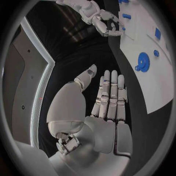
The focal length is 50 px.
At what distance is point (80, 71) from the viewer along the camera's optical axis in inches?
34.69

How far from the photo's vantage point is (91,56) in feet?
2.960

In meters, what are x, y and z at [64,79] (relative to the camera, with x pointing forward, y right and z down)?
(0.972, -0.518, -0.140)

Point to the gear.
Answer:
(143,60)

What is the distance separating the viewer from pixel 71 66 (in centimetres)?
101.2

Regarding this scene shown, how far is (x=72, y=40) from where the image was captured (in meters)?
0.916

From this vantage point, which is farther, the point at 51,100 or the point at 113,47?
the point at 51,100

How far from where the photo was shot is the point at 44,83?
1.102 meters

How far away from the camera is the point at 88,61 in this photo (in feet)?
2.921

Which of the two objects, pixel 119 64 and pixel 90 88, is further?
pixel 90 88

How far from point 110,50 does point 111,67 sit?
33.9 centimetres

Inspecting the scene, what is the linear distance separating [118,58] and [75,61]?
90.8cm

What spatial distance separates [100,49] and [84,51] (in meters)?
0.375

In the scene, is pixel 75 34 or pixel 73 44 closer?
pixel 75 34

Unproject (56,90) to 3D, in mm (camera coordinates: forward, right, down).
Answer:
(969, -703, 39)

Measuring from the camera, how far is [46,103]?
1013 mm

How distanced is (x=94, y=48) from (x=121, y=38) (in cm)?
86.4

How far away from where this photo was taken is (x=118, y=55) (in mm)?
360
